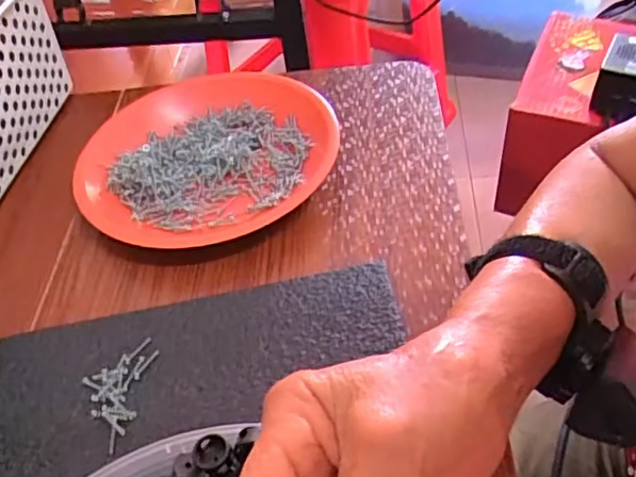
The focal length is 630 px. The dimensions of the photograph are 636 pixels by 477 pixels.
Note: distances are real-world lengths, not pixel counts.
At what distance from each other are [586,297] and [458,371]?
0.10 m

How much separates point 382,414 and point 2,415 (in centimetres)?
25.3

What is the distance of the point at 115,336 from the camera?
1.249ft

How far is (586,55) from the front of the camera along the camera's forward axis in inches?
26.10

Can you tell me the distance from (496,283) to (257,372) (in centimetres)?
15.1

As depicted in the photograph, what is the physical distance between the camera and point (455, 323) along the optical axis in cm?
24.5

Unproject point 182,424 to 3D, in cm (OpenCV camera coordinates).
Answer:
(-7.3, 10.1, 34.1)

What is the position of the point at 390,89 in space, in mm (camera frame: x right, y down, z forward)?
(61, -126, 528)

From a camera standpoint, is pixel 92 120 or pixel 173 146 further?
pixel 92 120

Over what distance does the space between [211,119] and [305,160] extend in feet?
0.32

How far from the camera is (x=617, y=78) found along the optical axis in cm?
56.6

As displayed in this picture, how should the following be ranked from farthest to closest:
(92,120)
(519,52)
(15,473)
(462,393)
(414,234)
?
(519,52), (92,120), (414,234), (15,473), (462,393)

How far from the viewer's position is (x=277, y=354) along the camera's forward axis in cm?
36.2

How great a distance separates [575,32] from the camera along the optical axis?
687 millimetres

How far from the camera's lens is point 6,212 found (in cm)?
48.5

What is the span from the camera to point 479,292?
268 mm

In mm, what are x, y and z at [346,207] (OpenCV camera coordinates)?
(20, -22, 438)

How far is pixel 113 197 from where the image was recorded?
463 millimetres

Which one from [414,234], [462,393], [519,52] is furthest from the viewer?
[519,52]

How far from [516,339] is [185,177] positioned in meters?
0.30

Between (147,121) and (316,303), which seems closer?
(316,303)

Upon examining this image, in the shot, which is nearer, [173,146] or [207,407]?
[207,407]

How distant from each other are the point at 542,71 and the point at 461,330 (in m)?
0.50
